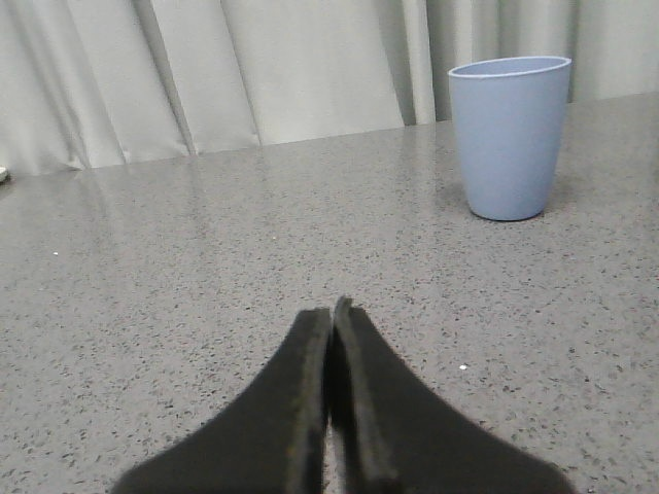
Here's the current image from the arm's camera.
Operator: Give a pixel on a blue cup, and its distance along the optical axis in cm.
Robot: <510, 137>, 33 centimetres
